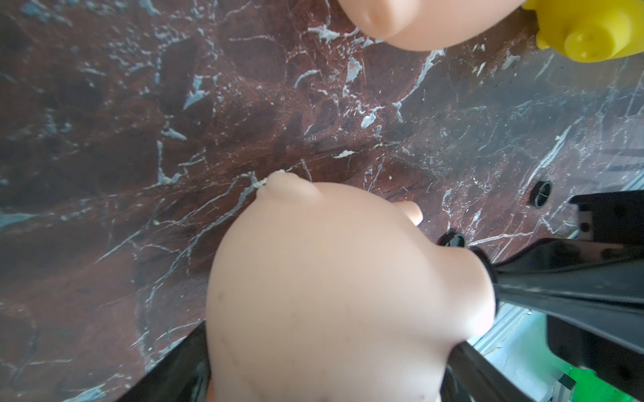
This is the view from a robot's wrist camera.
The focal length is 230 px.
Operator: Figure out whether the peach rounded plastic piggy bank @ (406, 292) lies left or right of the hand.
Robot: The lateral correction needed for the peach rounded plastic piggy bank @ (406, 292) is to the right.
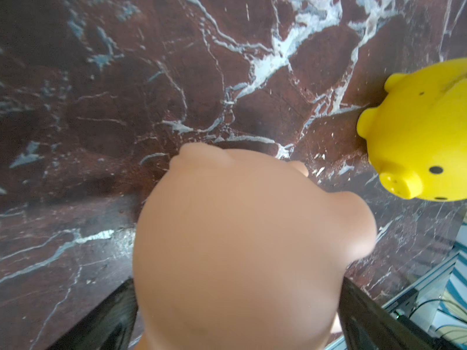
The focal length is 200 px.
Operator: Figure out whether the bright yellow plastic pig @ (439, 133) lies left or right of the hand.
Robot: The lateral correction needed for the bright yellow plastic pig @ (439, 133) is to the right.
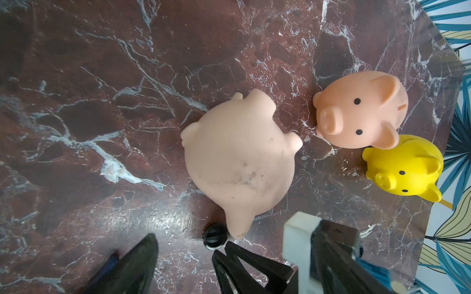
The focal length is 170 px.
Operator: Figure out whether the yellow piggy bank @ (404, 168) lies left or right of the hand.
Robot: The lateral correction needed for the yellow piggy bank @ (404, 168) is to the right.
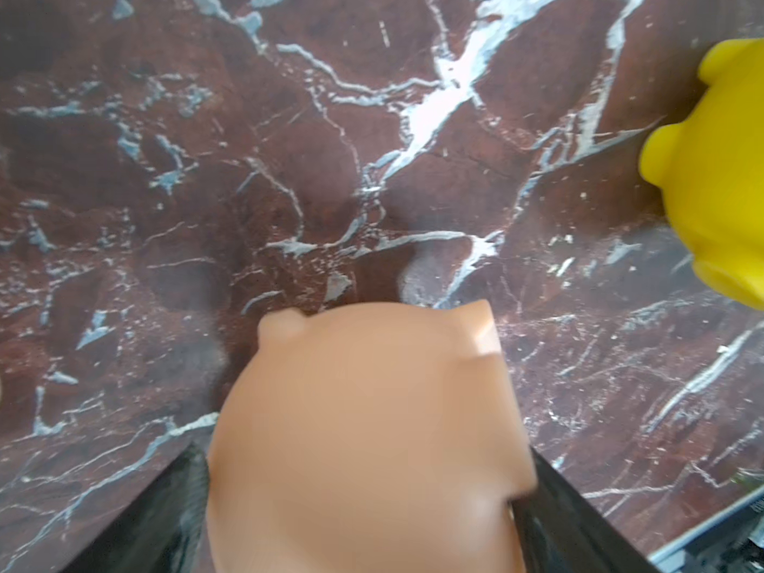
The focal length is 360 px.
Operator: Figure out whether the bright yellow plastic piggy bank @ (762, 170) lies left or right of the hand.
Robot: The lateral correction needed for the bright yellow plastic piggy bank @ (762, 170) is to the right.
